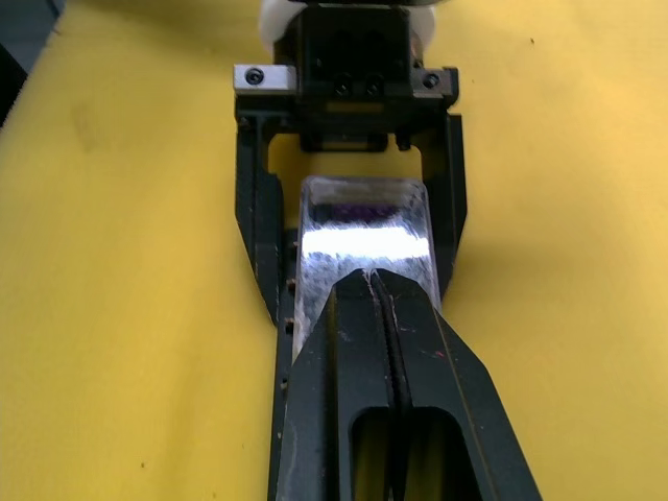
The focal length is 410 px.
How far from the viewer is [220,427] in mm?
115

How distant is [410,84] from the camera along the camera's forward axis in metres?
0.12

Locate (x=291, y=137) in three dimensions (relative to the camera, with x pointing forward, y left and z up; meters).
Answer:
(0.161, 0.017, 0.043)

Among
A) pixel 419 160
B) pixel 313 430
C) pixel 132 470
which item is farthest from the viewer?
pixel 419 160

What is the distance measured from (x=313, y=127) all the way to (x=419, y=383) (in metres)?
0.10

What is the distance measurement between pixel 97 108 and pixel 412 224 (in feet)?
0.45

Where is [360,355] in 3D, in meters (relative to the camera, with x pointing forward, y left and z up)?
(0.063, -0.004, -0.017)

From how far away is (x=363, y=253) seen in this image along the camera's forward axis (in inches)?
4.80

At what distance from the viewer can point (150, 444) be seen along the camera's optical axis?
11.4 cm

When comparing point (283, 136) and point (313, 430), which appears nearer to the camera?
point (313, 430)

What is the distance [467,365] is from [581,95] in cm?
17.1

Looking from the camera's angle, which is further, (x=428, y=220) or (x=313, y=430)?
(x=428, y=220)

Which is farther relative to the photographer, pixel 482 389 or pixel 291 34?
pixel 291 34

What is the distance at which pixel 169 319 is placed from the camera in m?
0.13

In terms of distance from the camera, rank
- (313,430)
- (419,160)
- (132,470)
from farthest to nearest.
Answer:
(419,160)
(132,470)
(313,430)

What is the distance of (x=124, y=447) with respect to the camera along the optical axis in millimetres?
113

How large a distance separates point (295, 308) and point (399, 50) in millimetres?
84

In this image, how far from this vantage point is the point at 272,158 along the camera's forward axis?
0.16m

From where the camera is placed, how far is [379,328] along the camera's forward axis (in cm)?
6.9

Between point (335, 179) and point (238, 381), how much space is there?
7.0 centimetres

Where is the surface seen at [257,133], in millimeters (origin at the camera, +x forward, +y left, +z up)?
(132, 25, 36)

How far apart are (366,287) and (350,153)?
8.9cm

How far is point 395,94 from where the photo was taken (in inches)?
4.86
